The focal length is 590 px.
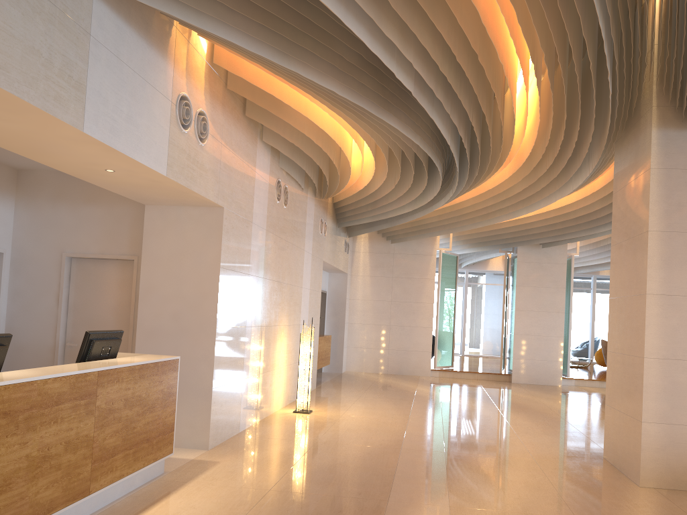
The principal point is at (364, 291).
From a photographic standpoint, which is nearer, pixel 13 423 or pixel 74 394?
pixel 13 423

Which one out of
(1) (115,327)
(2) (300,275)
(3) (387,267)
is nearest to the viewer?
(1) (115,327)

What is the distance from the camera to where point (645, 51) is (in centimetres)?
555

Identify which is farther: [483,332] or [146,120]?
[483,332]

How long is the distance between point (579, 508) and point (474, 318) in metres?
18.2

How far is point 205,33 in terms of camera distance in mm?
5075

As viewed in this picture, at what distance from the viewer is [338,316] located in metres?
15.6

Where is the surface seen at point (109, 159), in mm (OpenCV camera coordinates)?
(-1953, -1011, 4556)

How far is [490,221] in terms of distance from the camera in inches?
477

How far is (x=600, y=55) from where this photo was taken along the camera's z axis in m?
7.22

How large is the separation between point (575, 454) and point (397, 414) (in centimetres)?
300

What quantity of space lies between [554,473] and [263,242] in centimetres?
453

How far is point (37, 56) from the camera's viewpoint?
3377mm

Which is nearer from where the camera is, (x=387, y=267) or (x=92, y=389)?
(x=92, y=389)

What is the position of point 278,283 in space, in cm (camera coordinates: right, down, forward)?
(-126, -13, 880)

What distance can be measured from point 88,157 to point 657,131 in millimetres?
5217

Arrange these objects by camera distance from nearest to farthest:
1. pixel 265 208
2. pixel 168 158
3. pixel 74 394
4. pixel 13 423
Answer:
pixel 13 423 → pixel 74 394 → pixel 168 158 → pixel 265 208

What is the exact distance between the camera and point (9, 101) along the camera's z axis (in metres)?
3.32

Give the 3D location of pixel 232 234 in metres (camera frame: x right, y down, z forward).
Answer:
(-1.49, -0.65, 6.72)

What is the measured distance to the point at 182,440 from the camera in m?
6.35

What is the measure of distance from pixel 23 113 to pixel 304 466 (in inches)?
154

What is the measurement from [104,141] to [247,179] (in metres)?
3.11

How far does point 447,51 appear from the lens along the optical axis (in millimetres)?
5274
